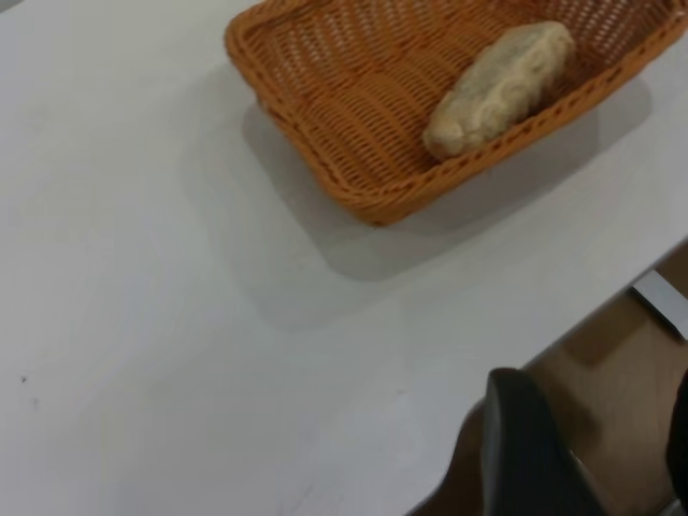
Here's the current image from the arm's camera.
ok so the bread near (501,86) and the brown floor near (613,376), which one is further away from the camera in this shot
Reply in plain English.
Farther: the brown floor

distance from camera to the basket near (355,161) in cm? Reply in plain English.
Its depth is about 50.3 cm.

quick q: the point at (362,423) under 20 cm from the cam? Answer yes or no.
no

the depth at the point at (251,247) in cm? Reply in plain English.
49.9 cm from the camera.

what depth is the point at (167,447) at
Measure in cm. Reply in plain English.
Approximately 43.4 cm.

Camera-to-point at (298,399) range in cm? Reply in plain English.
Roughly 44.2 cm.

